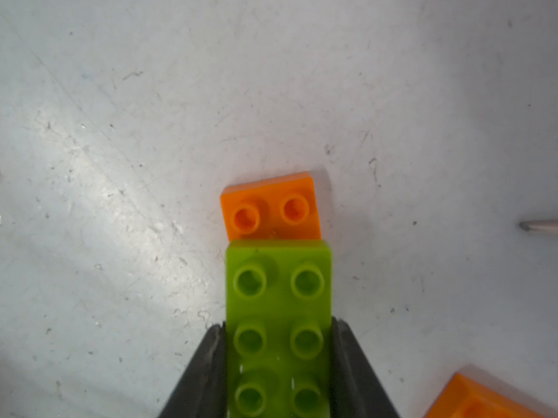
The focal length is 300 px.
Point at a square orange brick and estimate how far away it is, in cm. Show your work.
Position in the image: (269, 207)
Endpoints: (224, 219), (316, 205)
Span in pixels = sqrt((316 - 224)**2 + (219 - 205)**2) = 93 px
Real span ~ 3.1 cm
Depth = focal length * real span / span in pixels = 300 * 3.1 / 93 = 10.0 cm
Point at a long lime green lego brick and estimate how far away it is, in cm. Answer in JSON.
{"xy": [279, 303], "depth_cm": 8.2}
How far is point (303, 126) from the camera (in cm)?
10.4
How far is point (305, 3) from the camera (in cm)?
9.7
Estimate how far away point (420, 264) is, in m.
0.115
